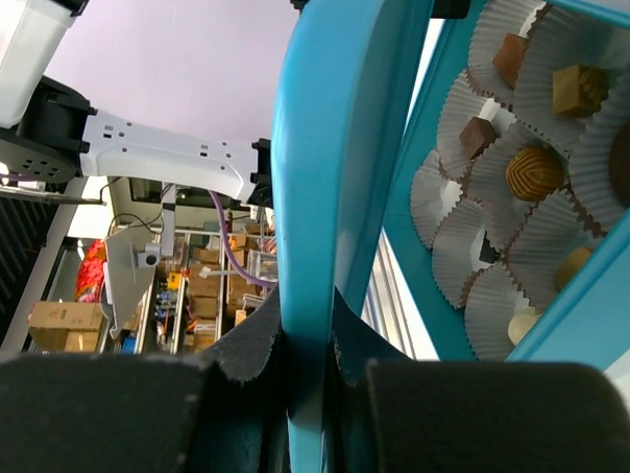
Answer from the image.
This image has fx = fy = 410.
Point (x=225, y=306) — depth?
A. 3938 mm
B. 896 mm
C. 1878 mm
A.

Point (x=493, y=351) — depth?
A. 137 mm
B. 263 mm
B.

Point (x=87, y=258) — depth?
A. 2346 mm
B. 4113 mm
B.

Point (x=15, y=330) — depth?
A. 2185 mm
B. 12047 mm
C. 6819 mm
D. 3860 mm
D.

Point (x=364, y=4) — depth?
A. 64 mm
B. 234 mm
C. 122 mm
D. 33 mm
A.

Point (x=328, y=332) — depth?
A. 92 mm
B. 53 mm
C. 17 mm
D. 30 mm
A.

